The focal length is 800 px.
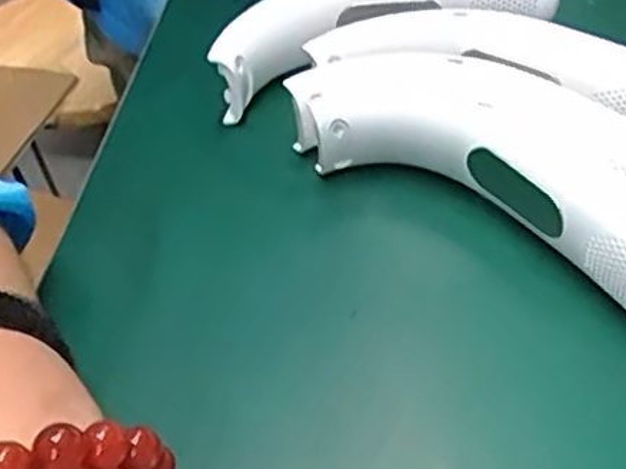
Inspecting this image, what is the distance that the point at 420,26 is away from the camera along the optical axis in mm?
423

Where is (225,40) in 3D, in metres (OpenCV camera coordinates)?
(-0.042, -0.097, 0.421)

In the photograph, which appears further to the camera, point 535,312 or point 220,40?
point 220,40

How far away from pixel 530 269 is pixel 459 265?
3.5cm

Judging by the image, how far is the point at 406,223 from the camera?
393 mm

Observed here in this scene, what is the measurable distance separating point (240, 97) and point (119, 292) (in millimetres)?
119

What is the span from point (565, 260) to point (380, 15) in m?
0.172

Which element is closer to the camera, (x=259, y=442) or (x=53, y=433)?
(x=53, y=433)

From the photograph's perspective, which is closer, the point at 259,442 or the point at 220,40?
the point at 259,442

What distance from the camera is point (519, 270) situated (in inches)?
14.33

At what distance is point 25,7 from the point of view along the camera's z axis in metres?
1.255

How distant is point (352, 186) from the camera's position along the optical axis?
0.408 metres

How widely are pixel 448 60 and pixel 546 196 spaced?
0.092 m

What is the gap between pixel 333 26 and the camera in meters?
0.446

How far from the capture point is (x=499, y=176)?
1.178 feet

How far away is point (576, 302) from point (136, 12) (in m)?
0.428

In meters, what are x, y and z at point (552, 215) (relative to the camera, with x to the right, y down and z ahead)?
(0.105, -0.009, 0.341)

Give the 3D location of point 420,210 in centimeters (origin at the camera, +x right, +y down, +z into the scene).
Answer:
(5.4, -1.1, 39.2)

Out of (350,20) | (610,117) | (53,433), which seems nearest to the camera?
(53,433)

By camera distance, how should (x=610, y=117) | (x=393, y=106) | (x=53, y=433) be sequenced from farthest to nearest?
1. (x=393, y=106)
2. (x=610, y=117)
3. (x=53, y=433)

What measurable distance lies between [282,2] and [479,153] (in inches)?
6.03

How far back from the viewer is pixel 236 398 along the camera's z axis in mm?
389

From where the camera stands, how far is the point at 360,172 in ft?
1.339
